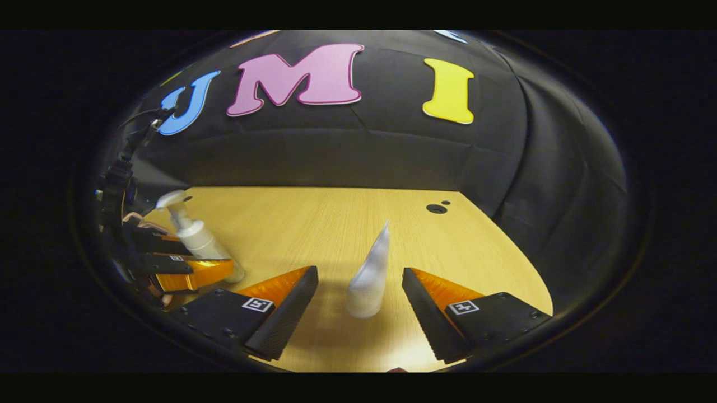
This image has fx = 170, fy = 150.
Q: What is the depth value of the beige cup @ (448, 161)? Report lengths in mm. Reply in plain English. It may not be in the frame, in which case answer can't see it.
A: can't see it
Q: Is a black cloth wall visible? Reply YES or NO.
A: YES
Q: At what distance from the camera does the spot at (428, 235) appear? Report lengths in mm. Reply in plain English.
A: Maybe 312 mm.
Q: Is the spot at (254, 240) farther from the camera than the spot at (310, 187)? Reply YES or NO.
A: NO
